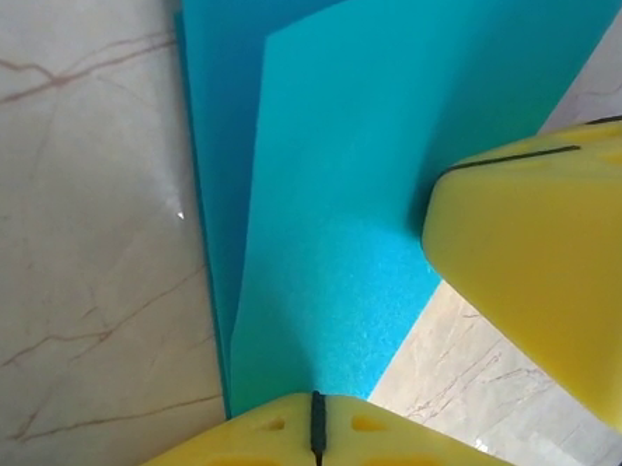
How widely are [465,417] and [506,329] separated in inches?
2.87

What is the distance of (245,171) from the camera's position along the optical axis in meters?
0.067

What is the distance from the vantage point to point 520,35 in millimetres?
90

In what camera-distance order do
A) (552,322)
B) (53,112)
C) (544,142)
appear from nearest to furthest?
(53,112) → (552,322) → (544,142)

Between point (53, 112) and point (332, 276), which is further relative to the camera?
point (332, 276)

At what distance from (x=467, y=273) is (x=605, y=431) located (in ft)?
0.741

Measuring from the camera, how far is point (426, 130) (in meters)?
0.084

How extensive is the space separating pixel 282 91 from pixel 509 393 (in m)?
0.125

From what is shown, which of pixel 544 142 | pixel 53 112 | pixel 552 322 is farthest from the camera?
pixel 544 142

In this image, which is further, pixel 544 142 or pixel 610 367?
pixel 544 142

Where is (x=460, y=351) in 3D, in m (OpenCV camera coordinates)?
(0.034, 0.027, 0.125)

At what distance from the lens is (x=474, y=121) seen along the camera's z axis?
9.1 centimetres

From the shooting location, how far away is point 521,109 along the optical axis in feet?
0.322

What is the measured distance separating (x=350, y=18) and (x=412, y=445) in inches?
2.18

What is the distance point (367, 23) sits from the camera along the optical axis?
0.069 meters

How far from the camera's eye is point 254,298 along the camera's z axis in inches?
2.97

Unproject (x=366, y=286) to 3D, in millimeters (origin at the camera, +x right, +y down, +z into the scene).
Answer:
(9, 9, 89)

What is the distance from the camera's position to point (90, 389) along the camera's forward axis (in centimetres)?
6.5

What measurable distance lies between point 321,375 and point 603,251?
0.155ft

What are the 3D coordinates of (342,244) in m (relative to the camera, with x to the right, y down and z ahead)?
(0.005, 0.002, 0.082)

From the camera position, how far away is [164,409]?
7.4 cm

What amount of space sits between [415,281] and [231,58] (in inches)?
2.13

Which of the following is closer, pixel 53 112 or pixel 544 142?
pixel 53 112
